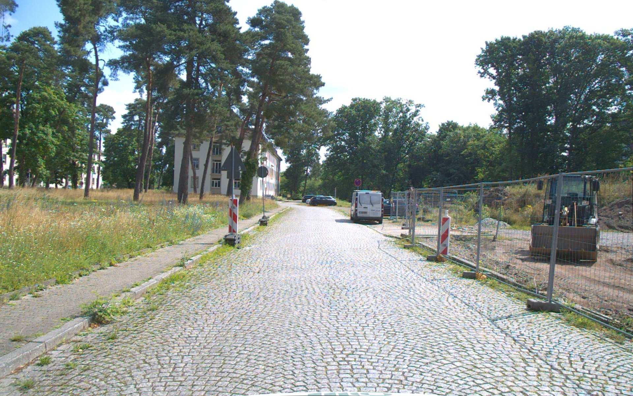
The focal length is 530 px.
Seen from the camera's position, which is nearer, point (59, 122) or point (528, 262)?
point (528, 262)

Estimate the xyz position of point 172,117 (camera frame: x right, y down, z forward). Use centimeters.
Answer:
(-1083, -535, 3876)

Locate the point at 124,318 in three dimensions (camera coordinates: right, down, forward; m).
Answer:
(-2.50, 1.50, 6.77)

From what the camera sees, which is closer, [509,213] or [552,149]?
[509,213]

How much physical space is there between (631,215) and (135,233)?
28.6 meters

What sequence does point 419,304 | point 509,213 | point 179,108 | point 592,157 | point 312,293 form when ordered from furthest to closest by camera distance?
point 592,157
point 179,108
point 509,213
point 312,293
point 419,304

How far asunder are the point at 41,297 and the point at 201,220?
11327mm

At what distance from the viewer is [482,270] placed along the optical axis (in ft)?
37.0

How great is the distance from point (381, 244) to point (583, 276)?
23.2 ft

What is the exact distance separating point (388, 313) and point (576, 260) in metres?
10.6

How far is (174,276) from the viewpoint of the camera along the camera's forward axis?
388 inches

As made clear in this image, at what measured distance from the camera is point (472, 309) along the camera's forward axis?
7.62 meters

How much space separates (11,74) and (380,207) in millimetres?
44850

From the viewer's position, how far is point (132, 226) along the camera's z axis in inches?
554

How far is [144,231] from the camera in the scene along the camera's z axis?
556 inches

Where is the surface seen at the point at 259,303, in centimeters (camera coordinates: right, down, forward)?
(-87, 146, 752)

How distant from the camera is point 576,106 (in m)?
78.3

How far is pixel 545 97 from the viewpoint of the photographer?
256 ft

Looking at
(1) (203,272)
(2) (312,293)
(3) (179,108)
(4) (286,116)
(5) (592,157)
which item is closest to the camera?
(2) (312,293)

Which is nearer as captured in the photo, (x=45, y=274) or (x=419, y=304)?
(x=419, y=304)

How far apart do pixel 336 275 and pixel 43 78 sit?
228ft

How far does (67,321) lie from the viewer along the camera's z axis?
6.21m

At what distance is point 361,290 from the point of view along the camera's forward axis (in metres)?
8.79
